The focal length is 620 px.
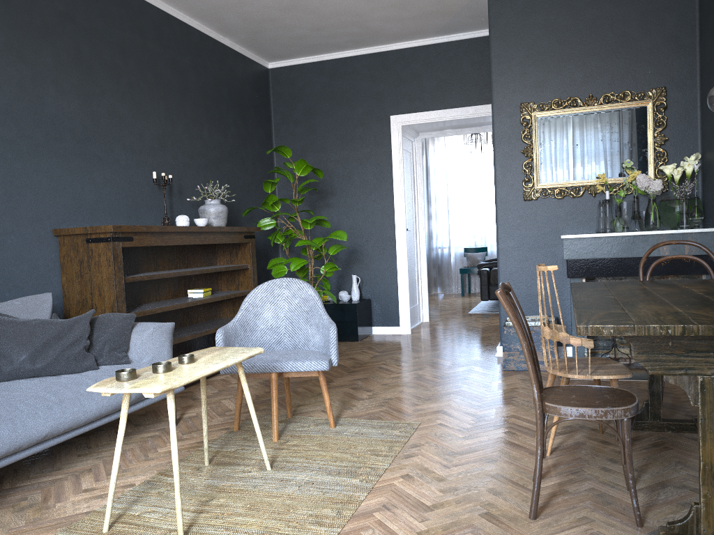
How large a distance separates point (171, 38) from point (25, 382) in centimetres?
333

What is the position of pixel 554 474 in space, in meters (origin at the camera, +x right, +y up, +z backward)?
(0.82, -0.81, -2.55)

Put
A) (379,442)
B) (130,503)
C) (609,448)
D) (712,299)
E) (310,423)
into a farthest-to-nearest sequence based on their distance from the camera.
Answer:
(310,423) > (379,442) > (609,448) > (130,503) > (712,299)

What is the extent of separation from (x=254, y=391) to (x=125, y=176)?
6.00 feet

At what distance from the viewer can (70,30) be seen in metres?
4.05

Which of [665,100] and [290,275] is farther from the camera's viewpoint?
[290,275]

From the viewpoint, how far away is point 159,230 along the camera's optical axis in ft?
13.5

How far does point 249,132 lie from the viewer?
635 cm

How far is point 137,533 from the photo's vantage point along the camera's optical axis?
219 centimetres

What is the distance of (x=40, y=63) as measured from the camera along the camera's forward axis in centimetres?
380

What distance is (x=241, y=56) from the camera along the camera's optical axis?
623 cm

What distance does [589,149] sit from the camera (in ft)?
15.6

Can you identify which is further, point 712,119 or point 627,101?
point 627,101

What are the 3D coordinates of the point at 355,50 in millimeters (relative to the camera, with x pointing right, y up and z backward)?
(-11, 2372, -6457)

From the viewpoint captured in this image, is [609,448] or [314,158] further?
[314,158]

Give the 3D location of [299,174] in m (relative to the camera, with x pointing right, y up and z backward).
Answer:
(-0.52, 0.93, -5.56)

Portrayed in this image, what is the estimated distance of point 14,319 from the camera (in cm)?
301

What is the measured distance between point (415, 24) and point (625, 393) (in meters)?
4.52

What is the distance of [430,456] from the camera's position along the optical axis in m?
2.83

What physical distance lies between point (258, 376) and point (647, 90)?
3564 millimetres

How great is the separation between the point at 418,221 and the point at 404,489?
16.7 ft

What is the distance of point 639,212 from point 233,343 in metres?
3.08

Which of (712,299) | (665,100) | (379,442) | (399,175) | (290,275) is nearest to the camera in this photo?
(712,299)
